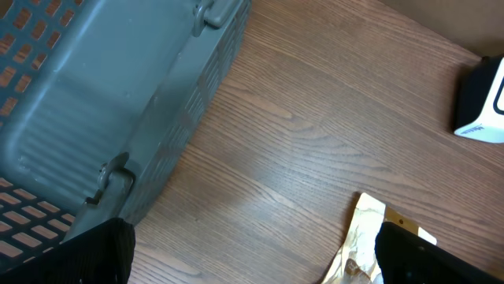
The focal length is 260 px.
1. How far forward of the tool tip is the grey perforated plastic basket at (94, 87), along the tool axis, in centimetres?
32.2 cm or so.
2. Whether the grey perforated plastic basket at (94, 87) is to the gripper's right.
No
